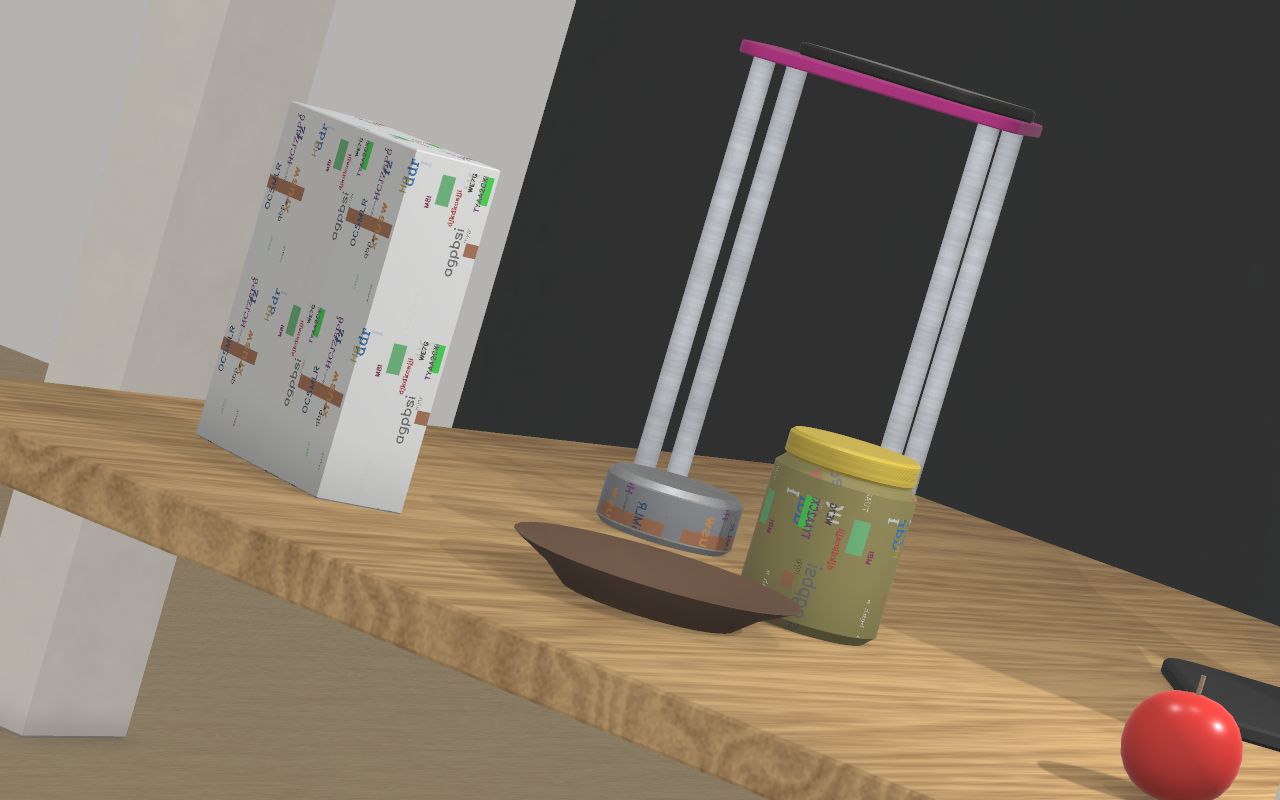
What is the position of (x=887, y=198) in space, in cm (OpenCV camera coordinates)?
(37.3, -30.4, 683.7)

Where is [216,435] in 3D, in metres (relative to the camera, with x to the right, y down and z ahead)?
(-0.240, 0.020, 2.570)

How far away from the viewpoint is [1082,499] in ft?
20.78

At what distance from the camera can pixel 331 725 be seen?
226.33 inches

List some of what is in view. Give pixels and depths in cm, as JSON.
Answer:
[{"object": "can", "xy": [669, 509], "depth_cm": 269.9}, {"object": "jar", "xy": [833, 533], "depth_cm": 249.4}]

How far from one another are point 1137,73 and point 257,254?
3966 mm

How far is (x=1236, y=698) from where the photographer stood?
2.70 meters

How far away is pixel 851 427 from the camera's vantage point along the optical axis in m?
6.80

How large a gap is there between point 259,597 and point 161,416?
155.01 inches

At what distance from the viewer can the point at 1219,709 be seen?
7.487 ft

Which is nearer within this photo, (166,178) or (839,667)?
(839,667)

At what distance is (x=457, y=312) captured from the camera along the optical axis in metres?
2.50

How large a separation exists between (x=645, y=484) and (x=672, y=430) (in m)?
4.49

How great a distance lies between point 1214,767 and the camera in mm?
2268

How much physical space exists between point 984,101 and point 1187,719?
599 millimetres

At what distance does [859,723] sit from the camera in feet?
7.41

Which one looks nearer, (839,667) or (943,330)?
(839,667)

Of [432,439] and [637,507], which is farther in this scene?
[432,439]
